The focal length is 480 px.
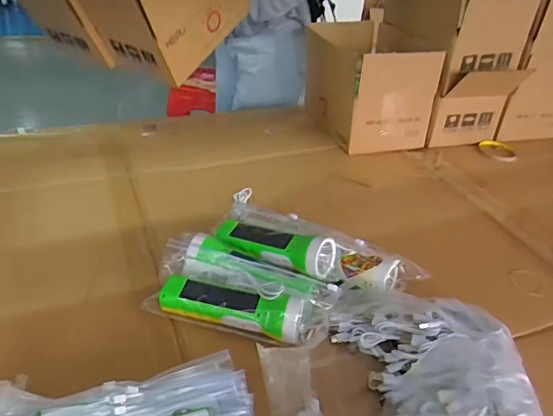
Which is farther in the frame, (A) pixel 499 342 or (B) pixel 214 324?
(B) pixel 214 324

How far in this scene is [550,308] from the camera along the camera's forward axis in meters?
0.650

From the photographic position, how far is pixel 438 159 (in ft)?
3.318

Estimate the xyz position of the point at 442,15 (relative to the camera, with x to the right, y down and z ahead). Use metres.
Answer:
(0.323, -0.373, 0.928)

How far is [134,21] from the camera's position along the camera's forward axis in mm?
867

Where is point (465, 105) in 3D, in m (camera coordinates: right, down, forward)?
(0.403, -0.219, 1.019)

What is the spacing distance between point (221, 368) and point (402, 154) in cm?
69.5

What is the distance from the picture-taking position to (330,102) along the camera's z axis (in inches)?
40.05

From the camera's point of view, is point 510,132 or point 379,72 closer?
point 379,72

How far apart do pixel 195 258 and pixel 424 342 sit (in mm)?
289

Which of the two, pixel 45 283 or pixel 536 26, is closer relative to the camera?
pixel 45 283

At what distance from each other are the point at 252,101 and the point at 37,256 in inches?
34.05

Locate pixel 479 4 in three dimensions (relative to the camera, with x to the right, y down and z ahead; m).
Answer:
(0.391, -0.391, 0.920)

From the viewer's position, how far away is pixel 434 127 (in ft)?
3.370

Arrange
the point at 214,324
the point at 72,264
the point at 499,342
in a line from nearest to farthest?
1. the point at 499,342
2. the point at 214,324
3. the point at 72,264

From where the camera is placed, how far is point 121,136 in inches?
39.60

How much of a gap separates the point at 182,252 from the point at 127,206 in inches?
7.87

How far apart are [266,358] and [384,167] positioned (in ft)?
1.902

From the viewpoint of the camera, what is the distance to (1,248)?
65.1 cm

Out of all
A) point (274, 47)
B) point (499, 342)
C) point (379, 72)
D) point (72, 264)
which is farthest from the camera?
point (274, 47)

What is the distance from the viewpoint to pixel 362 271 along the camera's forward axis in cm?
61.0

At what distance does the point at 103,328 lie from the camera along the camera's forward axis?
1.851 feet

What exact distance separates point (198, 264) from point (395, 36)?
72.3 centimetres
